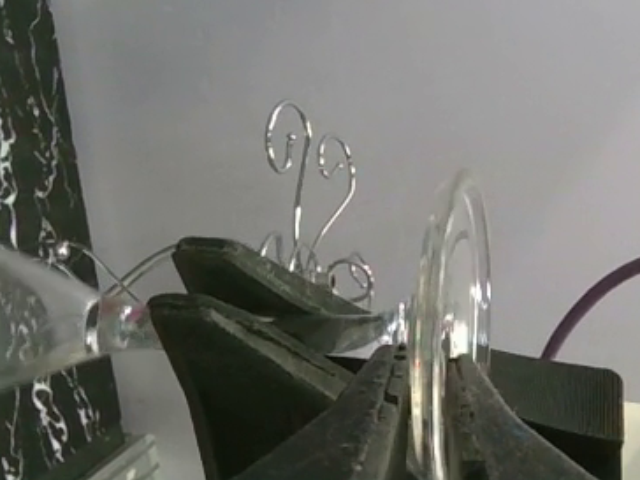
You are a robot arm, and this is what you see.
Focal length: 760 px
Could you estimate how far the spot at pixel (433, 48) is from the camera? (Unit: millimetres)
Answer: 747
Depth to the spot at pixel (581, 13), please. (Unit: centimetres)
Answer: 68.5
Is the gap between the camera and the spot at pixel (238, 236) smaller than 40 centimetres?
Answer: no
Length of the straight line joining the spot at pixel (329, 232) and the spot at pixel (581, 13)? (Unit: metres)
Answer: 0.336
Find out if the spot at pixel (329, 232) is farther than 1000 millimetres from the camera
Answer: no
